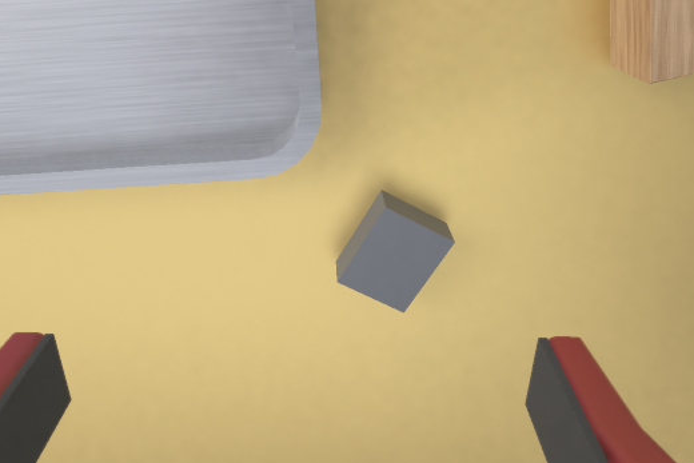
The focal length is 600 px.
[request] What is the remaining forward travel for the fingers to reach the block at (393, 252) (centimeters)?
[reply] 11.2cm.
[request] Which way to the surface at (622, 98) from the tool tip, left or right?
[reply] Right.
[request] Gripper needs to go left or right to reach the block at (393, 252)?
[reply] Right.
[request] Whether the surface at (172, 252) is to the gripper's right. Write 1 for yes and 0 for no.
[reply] 0
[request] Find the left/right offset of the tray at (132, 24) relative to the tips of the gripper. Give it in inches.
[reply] Left: 2.7in.
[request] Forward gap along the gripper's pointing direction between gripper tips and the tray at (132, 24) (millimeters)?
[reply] 124mm.
